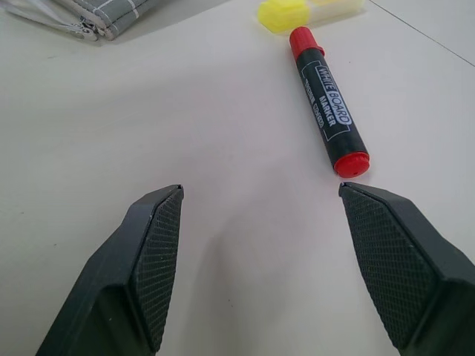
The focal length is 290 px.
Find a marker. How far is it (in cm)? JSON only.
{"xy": [346, 151], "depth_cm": 14.5}
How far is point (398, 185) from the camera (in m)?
0.153
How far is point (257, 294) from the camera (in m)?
0.111
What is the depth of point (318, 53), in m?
0.188
